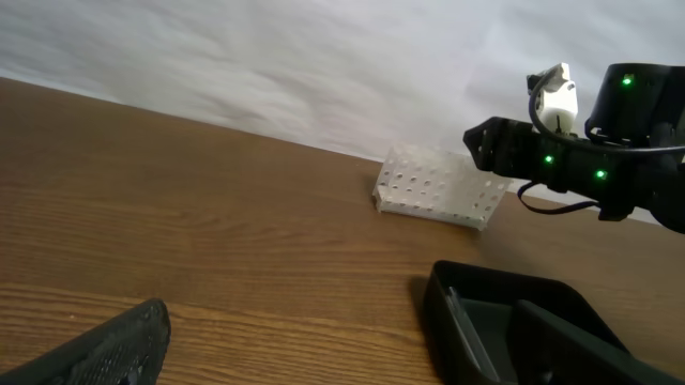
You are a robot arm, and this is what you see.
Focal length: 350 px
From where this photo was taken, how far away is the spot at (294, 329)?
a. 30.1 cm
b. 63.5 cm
a

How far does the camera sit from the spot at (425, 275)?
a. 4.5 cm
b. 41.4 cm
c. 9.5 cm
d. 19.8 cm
b

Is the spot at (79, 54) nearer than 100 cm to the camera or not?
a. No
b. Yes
b

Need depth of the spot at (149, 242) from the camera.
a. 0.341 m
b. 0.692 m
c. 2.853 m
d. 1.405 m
a

